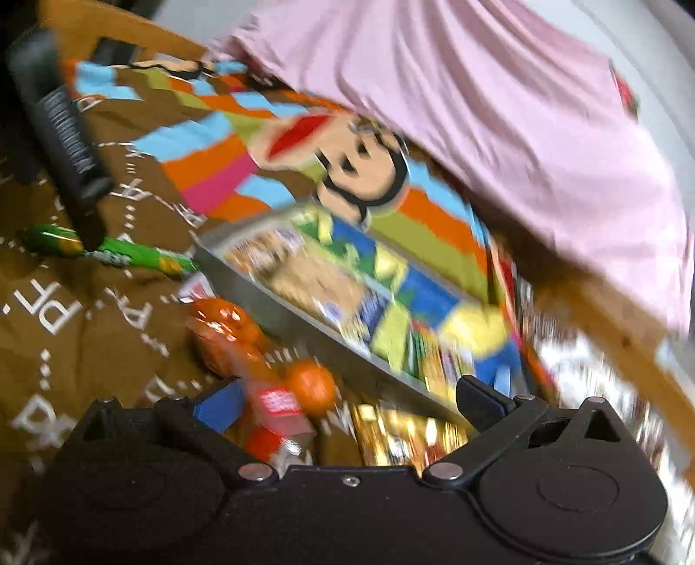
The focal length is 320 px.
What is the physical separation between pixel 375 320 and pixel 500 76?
76.7 centimetres

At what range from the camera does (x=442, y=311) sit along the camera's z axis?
1.485 feet

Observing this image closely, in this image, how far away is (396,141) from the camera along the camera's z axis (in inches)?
26.68

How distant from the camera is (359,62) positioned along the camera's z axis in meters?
0.715

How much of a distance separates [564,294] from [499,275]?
29.8cm

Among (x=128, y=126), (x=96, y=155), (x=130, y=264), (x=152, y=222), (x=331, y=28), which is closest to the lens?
(x=96, y=155)

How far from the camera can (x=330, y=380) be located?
208mm

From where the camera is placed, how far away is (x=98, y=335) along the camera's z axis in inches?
5.05

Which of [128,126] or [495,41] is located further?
[495,41]

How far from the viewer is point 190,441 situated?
64 millimetres

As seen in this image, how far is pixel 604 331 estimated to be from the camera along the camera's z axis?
0.523 meters

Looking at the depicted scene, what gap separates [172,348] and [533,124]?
852mm

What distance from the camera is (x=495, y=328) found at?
0.442 m

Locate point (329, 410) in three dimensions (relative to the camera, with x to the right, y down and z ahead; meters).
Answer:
(-0.015, 0.073, 0.202)

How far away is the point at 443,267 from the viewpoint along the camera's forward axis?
538mm

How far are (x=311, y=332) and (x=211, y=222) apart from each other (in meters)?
0.163

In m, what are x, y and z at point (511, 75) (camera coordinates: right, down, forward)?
(0.426, -0.594, 0.633)

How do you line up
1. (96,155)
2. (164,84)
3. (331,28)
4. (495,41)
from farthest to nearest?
1. (331,28)
2. (495,41)
3. (164,84)
4. (96,155)

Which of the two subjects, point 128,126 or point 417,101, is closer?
point 128,126

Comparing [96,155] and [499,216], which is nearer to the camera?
[96,155]

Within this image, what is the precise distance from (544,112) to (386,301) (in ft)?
2.258

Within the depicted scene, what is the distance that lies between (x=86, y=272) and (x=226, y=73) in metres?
0.759

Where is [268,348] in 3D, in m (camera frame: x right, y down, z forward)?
(-0.060, 0.036, 0.227)
